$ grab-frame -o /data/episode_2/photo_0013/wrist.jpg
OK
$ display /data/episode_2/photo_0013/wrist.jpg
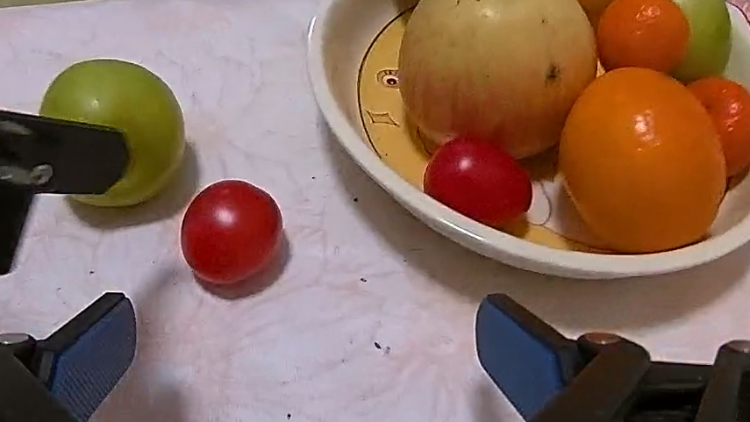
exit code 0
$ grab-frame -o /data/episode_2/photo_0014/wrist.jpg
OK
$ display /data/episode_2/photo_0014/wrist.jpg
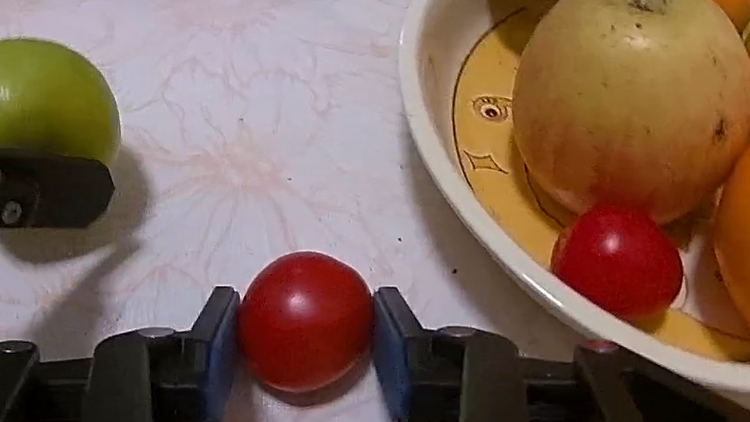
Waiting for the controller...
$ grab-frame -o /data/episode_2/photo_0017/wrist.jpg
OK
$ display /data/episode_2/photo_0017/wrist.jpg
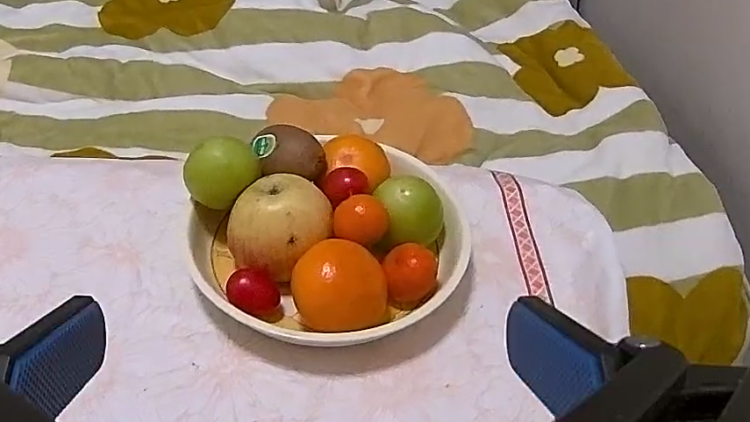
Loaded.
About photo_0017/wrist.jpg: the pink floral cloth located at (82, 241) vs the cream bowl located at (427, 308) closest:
The cream bowl.
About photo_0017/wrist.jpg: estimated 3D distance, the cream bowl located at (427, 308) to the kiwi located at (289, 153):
6 in.
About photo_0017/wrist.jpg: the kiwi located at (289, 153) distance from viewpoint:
18 in.
